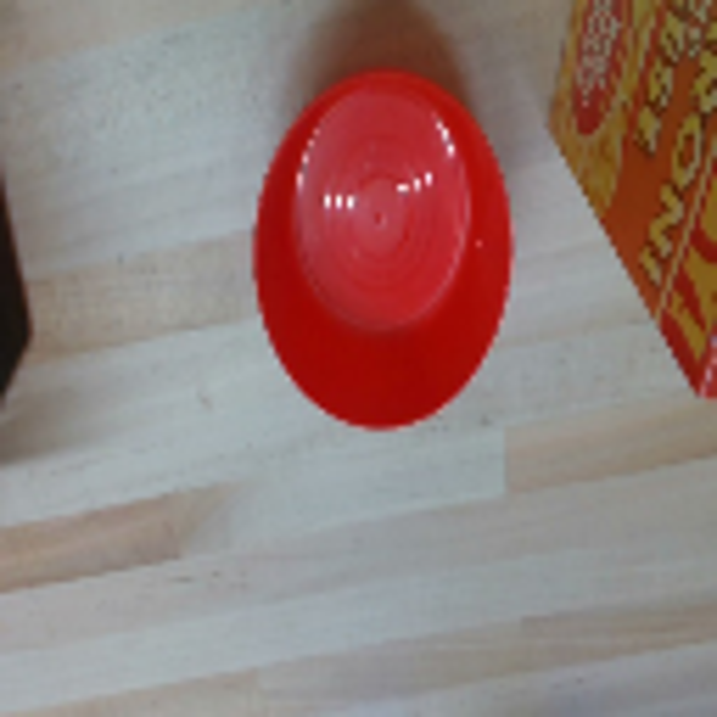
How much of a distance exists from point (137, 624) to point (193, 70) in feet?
0.83

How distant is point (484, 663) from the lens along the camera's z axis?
43.7 centimetres

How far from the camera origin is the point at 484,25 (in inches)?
12.08

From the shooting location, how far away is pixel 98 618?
16.72 inches

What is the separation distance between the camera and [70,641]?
43.1 centimetres

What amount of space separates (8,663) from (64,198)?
240 millimetres

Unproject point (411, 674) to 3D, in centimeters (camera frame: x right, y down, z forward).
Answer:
(3.3, 15.1, 44.1)

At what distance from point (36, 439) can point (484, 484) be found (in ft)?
0.81

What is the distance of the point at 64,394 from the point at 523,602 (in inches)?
10.92

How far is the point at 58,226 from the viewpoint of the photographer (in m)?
0.34

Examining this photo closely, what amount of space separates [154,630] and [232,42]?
269mm

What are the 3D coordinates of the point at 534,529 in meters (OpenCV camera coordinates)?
(0.101, 0.074, 0.400)

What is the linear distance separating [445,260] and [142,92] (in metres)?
0.15

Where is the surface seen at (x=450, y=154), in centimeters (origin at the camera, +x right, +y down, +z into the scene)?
(4.3, -7.1, 32.6)

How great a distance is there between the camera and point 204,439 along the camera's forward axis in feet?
1.25

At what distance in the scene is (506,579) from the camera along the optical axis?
41.3cm

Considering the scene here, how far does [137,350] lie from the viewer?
36.1 cm

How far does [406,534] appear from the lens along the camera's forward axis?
1.316ft
